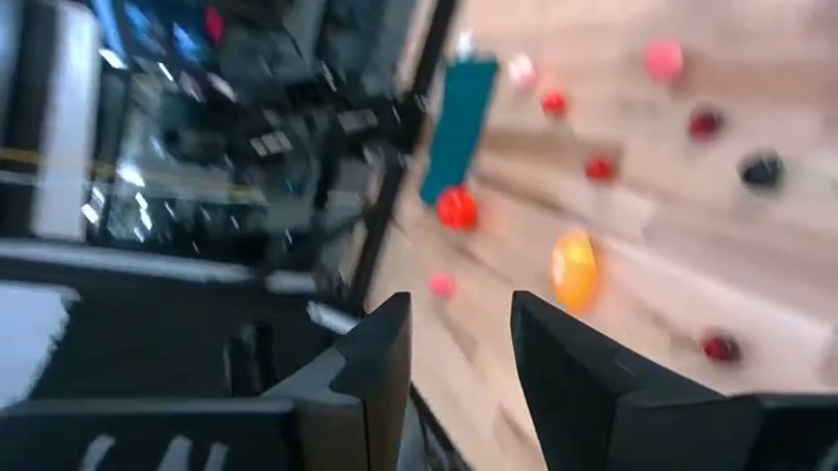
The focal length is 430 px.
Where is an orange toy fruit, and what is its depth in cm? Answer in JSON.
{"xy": [574, 274], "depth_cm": 39.6}
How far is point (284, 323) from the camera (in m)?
0.80
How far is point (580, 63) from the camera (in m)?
0.47
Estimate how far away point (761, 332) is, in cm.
28.6
